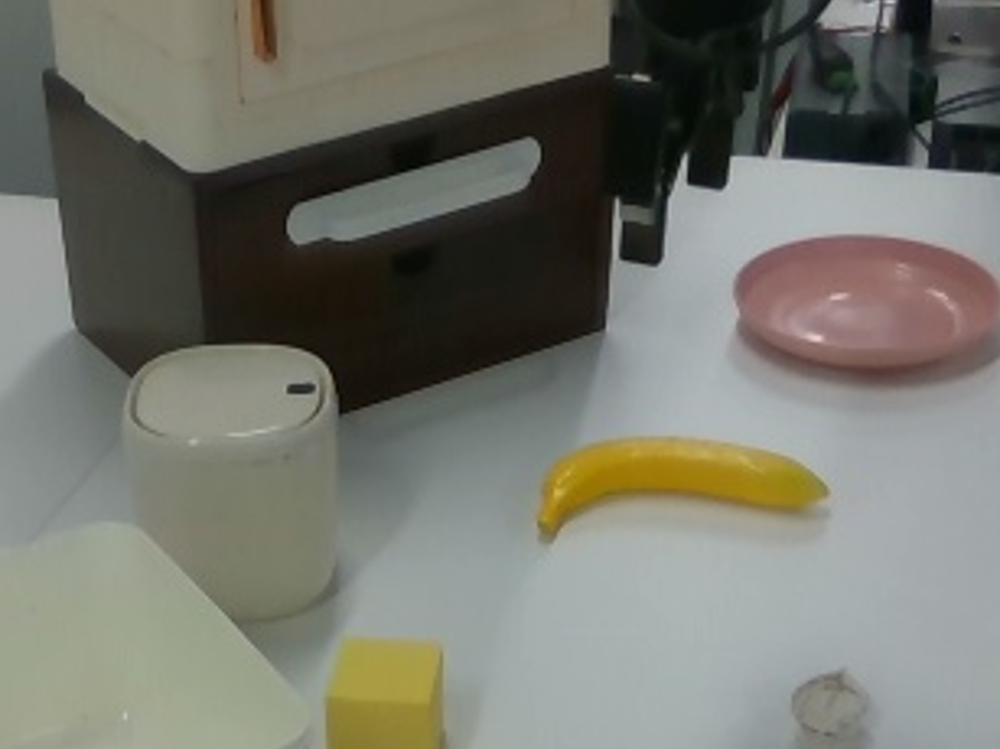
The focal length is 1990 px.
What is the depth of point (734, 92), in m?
1.01
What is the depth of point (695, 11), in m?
0.93
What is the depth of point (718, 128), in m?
1.05
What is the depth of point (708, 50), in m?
0.97
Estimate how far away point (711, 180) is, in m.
1.06
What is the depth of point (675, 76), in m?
0.95
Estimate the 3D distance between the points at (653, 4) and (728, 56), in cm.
6.3
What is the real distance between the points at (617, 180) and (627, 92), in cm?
4.4
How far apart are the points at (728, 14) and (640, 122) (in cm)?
6.3
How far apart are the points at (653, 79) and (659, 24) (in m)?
0.03
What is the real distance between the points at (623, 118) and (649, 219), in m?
0.06
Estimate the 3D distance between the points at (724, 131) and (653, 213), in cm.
9.7
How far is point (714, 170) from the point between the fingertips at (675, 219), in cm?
4.5
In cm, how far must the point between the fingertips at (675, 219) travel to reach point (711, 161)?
4.6
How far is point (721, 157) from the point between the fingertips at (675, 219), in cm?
4.8
